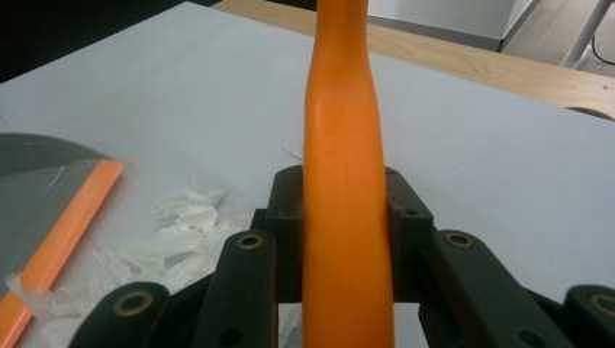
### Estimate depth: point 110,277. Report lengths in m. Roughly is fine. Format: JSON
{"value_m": 0.19}

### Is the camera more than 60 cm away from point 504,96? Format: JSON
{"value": false}

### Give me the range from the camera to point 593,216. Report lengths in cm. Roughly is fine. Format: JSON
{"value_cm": 19}

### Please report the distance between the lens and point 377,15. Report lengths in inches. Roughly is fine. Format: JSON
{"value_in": 67}

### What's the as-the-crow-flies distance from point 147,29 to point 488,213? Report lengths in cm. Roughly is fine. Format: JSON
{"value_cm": 48}

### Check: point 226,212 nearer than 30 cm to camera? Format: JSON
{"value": true}

